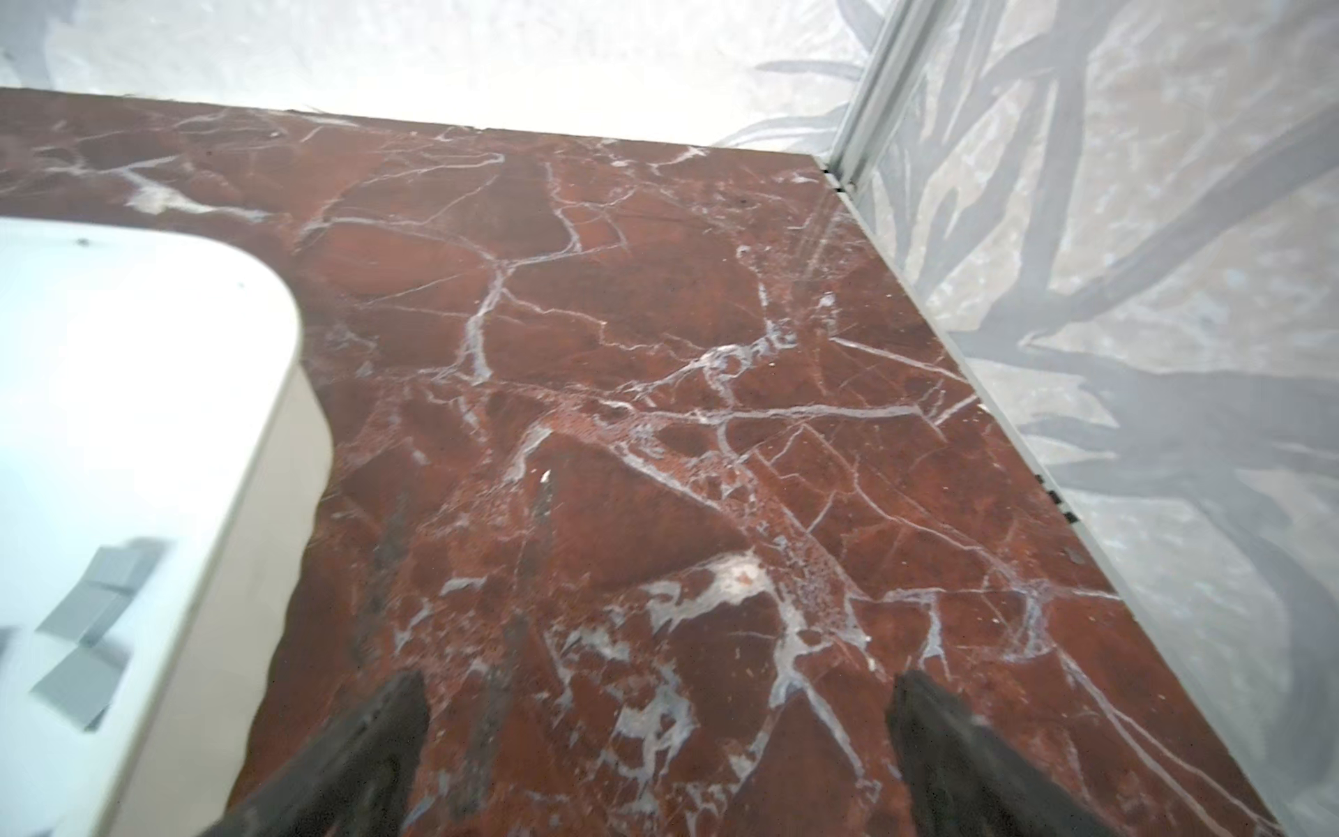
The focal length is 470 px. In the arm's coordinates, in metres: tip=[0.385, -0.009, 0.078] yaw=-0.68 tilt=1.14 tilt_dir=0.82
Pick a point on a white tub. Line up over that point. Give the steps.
White tub: at (164, 434)
Where the gripper would land: (615, 740)
Gap right in the image ~ -0.168 m
Gap up in the image ~ 0.085 m
Image right, in the arm's axes = (cos(yaw), sin(yaw)) = (cos(-0.68), sin(-0.68)) = (0.778, -0.629)
Image up, in the arm's axes = (-sin(yaw), cos(yaw)) = (0.629, 0.778)
Move = gap right * image right + gap up * image up = -0.168 * (0.778, -0.629) + 0.085 * (0.629, 0.778) = (-0.077, 0.172) m
Goal = tip + move = (0.385, -0.009) + (-0.077, 0.172) = (0.308, 0.163) m
Distance to move = sqrt((-0.077)**2 + 0.172**2) = 0.188 m
Lined up before the move (within 0.02 m)? 0.188 >= 0.02, so no
